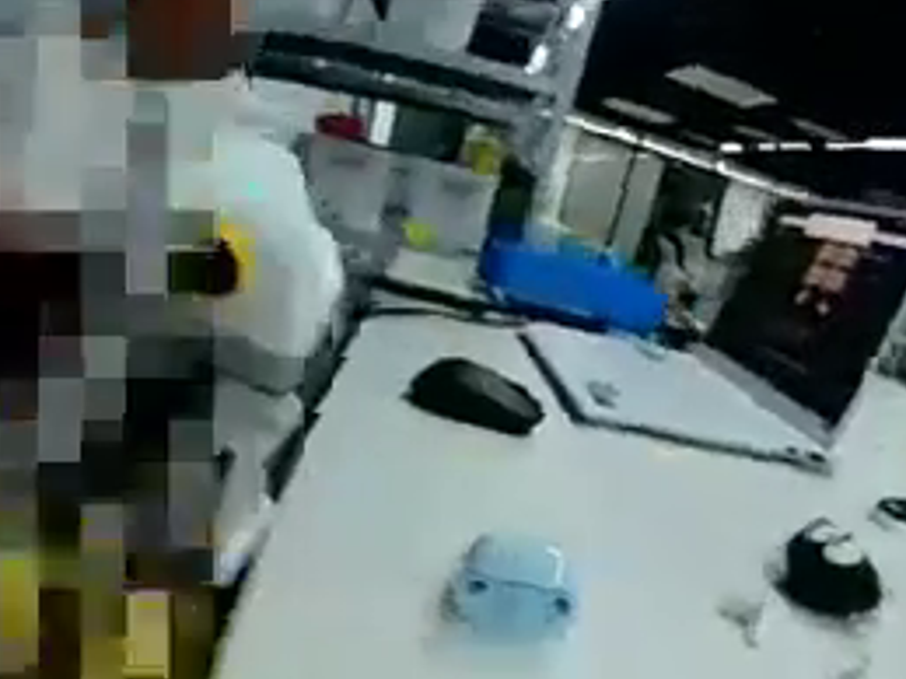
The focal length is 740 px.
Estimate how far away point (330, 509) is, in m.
0.34
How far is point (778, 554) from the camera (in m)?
0.44
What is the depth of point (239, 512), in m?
0.21
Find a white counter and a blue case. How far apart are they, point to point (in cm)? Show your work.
White counter: pixel (624, 568), depth ≈ 37.1 cm
Blue case: pixel (505, 589), depth ≈ 28.8 cm
Gap in the image plane ≈ 5.6 cm
Depth gap = 37.1 - 28.8 = 8.3 cm
Straight-line distance = sqrt(gap in the image plane^2 + depth gap^2) = sqrt(5.6^2 + 8.3^2) = 10.0 cm
